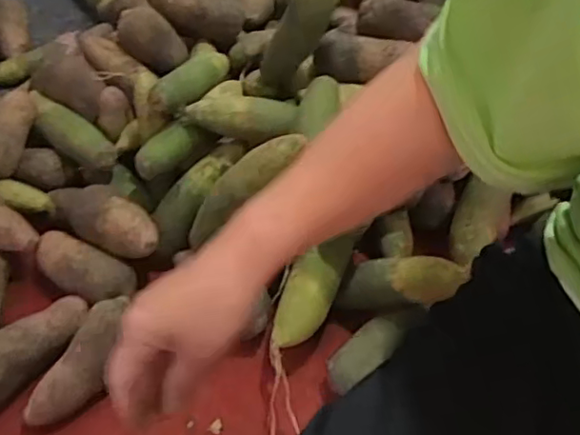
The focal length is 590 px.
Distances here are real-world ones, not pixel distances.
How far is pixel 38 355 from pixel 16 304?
0.439 ft

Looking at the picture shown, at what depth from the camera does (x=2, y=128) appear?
2.656ft

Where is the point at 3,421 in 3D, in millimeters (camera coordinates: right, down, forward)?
(-324, 228, 683)

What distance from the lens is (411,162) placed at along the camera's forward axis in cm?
35.5

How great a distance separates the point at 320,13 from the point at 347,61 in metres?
0.071

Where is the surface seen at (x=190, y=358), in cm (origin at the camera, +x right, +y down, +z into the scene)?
(-6.0, 8.5, 36.7)

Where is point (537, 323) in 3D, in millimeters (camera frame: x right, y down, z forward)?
(169, 71, 420)

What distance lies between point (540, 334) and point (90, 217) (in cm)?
54.4

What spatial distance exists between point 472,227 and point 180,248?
0.380 metres

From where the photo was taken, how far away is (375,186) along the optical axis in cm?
35.8

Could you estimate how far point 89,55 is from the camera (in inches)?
35.69

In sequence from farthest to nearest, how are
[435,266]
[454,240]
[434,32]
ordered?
[454,240] > [435,266] > [434,32]

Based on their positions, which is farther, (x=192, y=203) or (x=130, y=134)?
(x=130, y=134)

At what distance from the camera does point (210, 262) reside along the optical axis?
14.23 inches

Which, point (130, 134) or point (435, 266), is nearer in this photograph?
point (435, 266)

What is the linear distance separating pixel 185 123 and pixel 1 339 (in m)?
0.335

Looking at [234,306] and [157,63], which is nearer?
[234,306]

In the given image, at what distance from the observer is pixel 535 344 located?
0.417m

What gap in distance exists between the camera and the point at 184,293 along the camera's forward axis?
14.27 inches

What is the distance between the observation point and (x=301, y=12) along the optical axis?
0.737 metres

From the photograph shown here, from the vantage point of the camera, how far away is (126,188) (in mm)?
838

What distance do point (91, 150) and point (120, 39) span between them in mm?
211

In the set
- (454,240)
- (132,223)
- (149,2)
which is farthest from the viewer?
(149,2)
